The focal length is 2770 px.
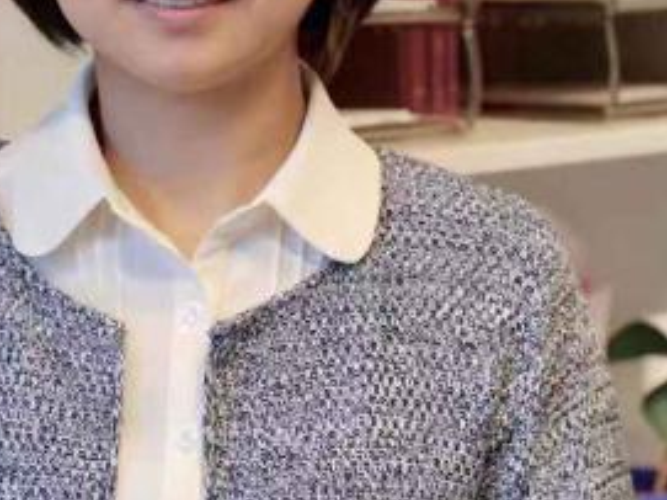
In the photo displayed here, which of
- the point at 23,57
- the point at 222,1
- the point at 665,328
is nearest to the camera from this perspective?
the point at 222,1

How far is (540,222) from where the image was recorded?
4.13 feet

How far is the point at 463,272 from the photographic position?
1219 millimetres

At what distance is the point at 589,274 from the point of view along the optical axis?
6.26 feet

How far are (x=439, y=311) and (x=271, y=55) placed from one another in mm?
133

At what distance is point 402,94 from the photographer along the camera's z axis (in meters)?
1.61

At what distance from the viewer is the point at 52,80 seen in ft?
4.53

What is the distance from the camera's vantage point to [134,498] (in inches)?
46.1

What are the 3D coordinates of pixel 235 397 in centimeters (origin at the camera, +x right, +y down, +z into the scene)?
(-4, 6, 117)

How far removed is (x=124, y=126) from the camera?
121cm

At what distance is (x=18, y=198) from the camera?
1.20 metres

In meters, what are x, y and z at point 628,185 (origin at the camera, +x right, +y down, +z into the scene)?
(0.20, -0.04, 1.89)

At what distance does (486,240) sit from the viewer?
123 cm

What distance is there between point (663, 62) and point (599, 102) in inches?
5.8

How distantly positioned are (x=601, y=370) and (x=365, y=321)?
0.43 ft

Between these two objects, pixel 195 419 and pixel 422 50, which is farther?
pixel 422 50

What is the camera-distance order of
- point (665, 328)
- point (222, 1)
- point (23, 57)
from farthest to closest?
point (665, 328) → point (23, 57) → point (222, 1)

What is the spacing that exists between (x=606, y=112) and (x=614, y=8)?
0.22ft

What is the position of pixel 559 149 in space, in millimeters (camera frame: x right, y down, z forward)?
(129, -58, 1588)

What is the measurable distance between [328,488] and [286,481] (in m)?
0.02

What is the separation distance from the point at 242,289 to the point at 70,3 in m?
0.14

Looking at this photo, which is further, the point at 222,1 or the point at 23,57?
the point at 23,57

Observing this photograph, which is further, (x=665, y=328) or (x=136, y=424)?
(x=665, y=328)
